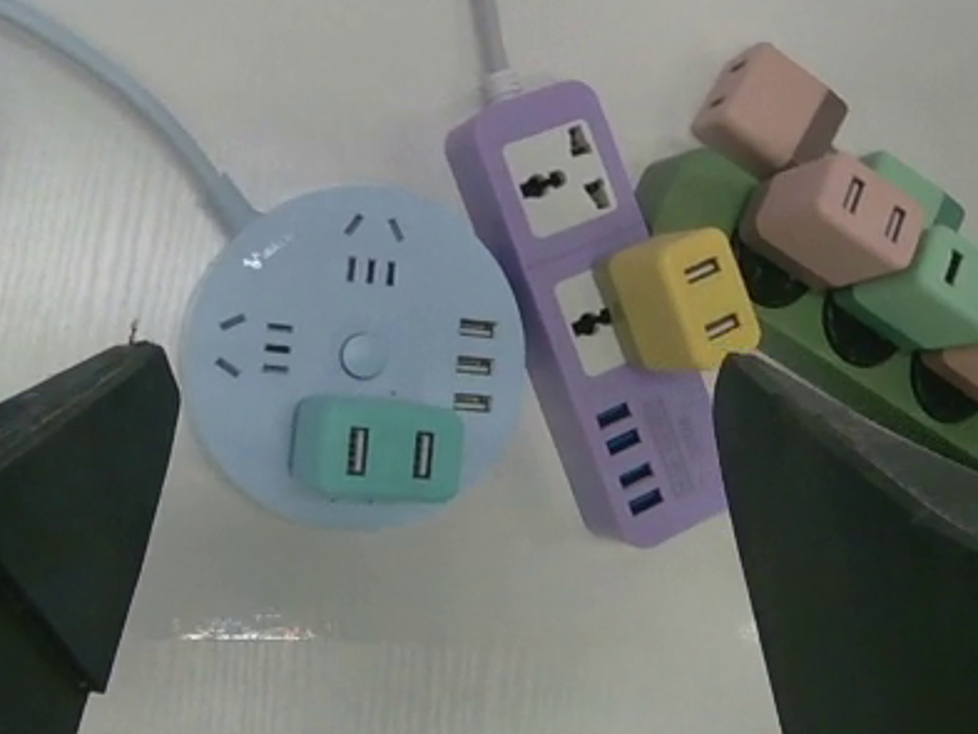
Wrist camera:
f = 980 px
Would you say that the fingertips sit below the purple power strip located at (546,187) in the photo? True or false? true
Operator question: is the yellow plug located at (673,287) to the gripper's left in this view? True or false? false
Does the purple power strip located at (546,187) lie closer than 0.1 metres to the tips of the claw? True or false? false
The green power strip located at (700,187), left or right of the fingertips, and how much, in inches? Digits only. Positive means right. 3.3
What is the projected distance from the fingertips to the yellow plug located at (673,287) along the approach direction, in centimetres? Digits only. 9.5
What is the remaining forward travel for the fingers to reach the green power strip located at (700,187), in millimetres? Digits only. 159
